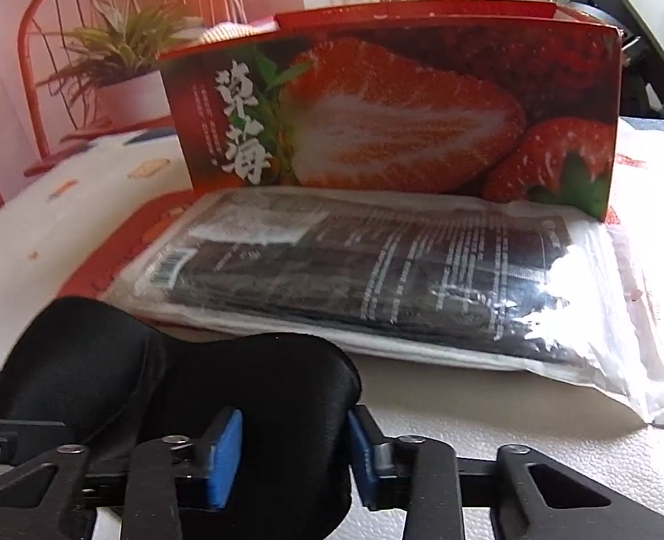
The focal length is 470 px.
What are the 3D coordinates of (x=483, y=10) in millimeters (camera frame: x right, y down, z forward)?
(157, -263, 420)

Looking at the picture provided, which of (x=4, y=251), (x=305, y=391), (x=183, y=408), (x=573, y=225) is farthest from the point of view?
(x=4, y=251)

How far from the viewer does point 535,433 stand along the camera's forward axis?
0.171 meters

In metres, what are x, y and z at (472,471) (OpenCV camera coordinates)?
(0.029, 0.040, 0.087)

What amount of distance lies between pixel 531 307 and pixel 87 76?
32.92 inches

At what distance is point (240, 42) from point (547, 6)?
320mm

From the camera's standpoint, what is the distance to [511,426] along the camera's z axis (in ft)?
0.577

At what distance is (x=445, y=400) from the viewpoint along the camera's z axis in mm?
192

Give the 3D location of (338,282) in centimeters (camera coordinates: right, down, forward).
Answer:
(0.3, 0.6, 22.2)

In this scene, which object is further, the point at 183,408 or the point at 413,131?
the point at 413,131

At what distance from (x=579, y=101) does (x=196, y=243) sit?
0.243 m

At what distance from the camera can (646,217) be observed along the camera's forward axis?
0.954ft

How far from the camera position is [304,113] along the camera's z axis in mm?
307

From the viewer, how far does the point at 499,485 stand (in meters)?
0.083

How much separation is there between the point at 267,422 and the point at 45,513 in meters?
0.085

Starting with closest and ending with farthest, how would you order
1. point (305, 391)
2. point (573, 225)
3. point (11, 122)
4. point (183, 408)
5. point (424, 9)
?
point (305, 391) < point (183, 408) < point (573, 225) < point (424, 9) < point (11, 122)

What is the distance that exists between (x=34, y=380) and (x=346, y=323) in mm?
143

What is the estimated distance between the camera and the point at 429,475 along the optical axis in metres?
0.080

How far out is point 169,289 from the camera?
0.235 meters

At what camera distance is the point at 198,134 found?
1.117 feet

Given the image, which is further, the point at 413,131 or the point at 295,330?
the point at 413,131

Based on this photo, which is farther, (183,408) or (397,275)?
(397,275)

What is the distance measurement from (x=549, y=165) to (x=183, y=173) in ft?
1.118
